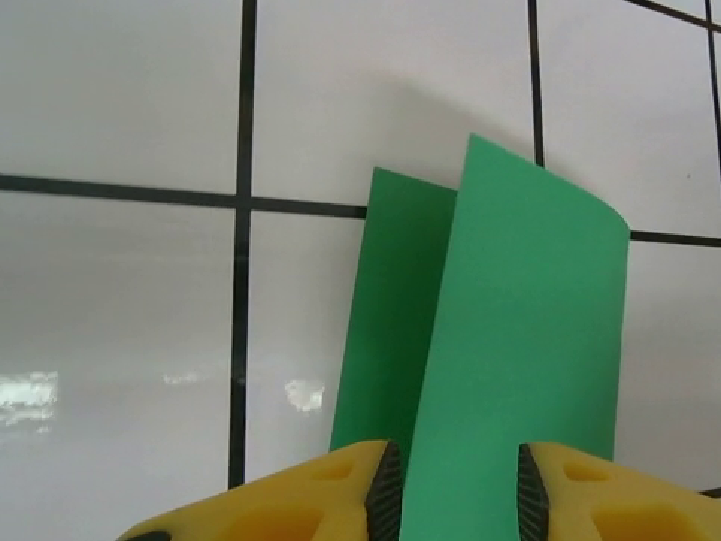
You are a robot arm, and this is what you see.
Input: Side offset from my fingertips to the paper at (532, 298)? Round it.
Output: Should be 2 cm to the right.
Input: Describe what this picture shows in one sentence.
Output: A gripper with yellow and black fingers is positioned over a folded green sheet lying on white tiles with dark grout lines.
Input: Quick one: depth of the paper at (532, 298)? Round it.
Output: I'd estimate 17 cm.
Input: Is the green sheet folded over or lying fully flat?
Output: Folded over
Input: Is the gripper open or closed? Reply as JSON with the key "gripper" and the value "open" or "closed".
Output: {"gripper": "open"}
